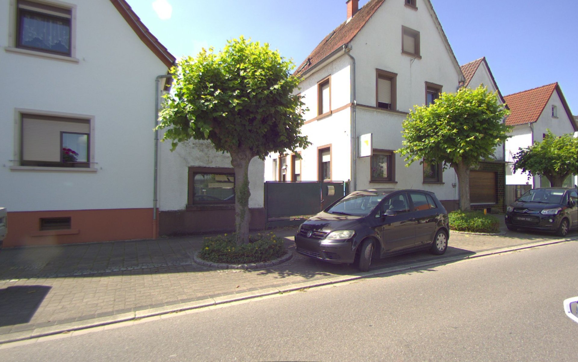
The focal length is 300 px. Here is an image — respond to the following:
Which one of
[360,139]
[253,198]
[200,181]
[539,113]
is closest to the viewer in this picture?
[200,181]

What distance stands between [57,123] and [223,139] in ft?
16.2

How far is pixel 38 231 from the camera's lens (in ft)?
25.0

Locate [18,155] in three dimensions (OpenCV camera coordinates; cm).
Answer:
(-703, -69, 764)

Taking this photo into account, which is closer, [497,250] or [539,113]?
[497,250]

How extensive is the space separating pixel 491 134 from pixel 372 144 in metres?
4.47

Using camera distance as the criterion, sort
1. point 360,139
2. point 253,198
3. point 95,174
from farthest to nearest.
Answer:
point 360,139 → point 253,198 → point 95,174

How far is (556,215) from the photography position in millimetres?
10378

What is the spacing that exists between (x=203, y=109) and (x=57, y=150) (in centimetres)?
485

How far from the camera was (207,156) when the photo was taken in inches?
387

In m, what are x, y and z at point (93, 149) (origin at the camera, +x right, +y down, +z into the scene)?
(-5.49, -0.91, 8.24)

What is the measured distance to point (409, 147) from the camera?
11.6 metres

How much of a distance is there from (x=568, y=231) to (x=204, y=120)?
12908 millimetres

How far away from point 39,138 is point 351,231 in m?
8.66

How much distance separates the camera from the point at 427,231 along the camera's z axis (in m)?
7.04

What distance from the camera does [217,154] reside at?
10016 mm

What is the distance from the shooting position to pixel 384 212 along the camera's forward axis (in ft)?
19.8

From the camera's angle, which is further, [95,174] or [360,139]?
[360,139]

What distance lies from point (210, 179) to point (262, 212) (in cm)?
217

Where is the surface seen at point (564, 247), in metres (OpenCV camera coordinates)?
(7.22, 1.64, 7.83)

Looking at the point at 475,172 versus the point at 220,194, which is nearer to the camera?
the point at 220,194

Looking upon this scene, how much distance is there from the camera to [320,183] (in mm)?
12168

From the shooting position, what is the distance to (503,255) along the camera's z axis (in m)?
7.01
